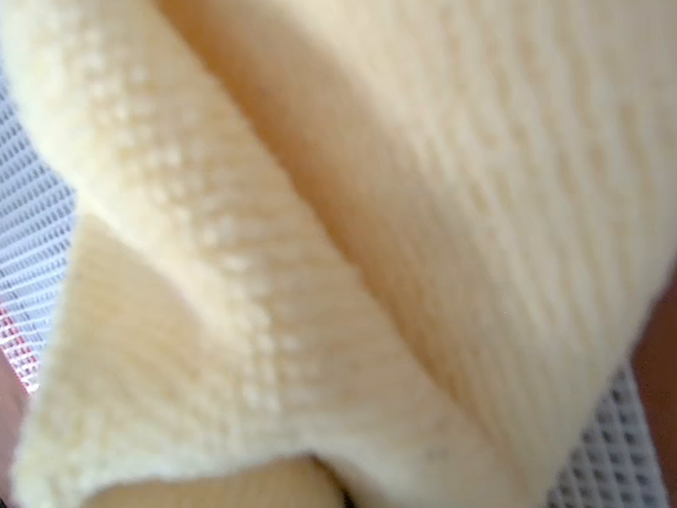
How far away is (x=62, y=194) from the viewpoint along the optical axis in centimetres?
10.5

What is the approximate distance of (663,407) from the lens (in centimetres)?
6.1

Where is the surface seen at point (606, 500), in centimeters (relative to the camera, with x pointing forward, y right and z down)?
(7.1, 4.1, 3.5)

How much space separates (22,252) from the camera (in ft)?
0.417

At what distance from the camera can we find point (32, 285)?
0.132 meters

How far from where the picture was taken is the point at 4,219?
125mm

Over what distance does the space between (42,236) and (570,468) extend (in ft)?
0.416

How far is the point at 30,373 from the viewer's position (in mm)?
160

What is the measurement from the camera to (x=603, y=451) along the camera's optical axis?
0.068 meters

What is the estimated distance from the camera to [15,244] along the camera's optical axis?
5.02 inches

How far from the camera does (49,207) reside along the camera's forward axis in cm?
11.0

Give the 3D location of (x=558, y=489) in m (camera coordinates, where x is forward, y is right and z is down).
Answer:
(0.075, 0.036, 0.035)

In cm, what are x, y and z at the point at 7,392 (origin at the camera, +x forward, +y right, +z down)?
(18.3, -13.3, 5.1)
